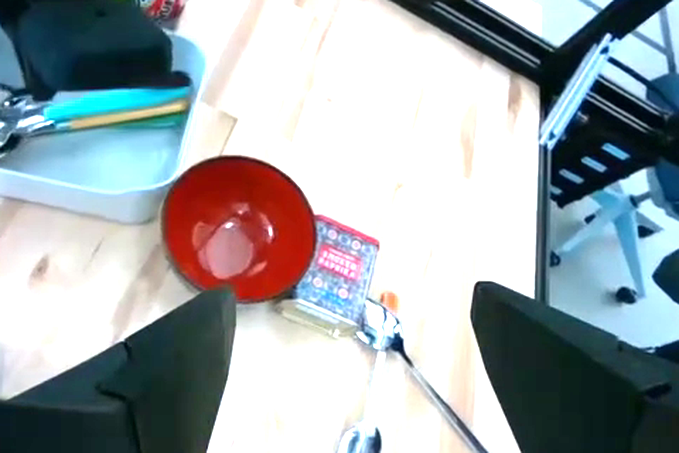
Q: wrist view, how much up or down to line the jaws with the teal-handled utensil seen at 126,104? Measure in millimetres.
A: 19 millimeters up
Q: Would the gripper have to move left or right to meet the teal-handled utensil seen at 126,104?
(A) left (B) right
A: (A) left
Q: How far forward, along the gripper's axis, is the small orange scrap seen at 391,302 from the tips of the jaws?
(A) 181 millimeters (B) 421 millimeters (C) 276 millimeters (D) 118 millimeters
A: (C) 276 millimeters
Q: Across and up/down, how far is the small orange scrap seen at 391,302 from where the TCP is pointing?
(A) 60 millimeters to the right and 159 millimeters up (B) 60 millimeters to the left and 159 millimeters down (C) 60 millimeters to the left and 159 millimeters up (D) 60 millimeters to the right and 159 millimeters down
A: (D) 60 millimeters to the right and 159 millimeters down
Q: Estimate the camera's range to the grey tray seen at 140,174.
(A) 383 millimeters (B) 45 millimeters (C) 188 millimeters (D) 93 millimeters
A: (A) 383 millimeters
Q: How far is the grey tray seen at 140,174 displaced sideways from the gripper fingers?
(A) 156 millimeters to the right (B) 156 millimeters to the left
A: (B) 156 millimeters to the left
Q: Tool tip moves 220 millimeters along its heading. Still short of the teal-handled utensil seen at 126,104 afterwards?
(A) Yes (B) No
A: (A) Yes
